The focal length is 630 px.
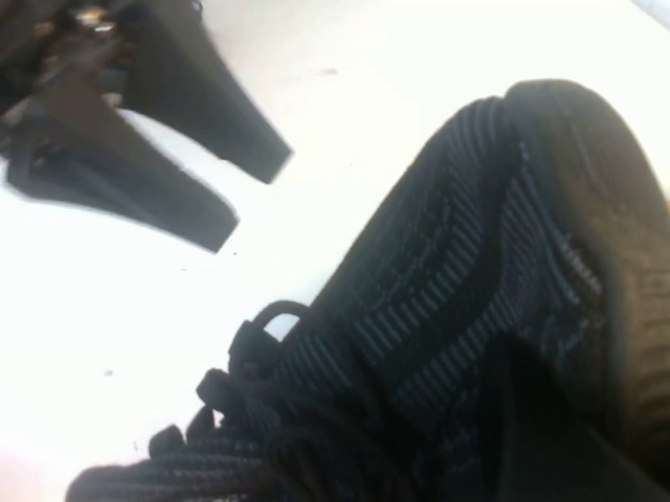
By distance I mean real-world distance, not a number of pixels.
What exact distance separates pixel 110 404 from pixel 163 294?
0.366 feet

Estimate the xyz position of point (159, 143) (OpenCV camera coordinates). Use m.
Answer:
(-0.191, -0.131, 0.725)

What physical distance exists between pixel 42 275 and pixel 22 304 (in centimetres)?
3.5

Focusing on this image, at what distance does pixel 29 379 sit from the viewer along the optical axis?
555mm

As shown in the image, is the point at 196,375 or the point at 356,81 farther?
the point at 356,81

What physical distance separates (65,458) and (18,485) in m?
0.040

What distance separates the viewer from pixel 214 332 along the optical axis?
561mm

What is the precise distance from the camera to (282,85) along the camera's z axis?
76.0cm

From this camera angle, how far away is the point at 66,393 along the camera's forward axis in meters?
0.542

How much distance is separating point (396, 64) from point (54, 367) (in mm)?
502

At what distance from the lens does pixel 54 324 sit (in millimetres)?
587

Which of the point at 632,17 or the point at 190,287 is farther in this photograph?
the point at 632,17

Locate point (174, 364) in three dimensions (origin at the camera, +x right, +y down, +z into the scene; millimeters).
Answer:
(-131, 92, 545)

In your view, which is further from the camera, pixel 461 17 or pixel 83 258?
pixel 461 17

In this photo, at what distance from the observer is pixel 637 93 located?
67.5 centimetres

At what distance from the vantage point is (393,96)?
722mm

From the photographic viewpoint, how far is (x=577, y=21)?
2.500ft

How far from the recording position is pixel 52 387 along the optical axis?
1.796 feet

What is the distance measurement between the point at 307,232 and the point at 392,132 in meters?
0.161

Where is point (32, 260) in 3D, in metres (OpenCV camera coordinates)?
(-0.294, 0.003, 0.638)

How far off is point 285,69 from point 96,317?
0.382 meters
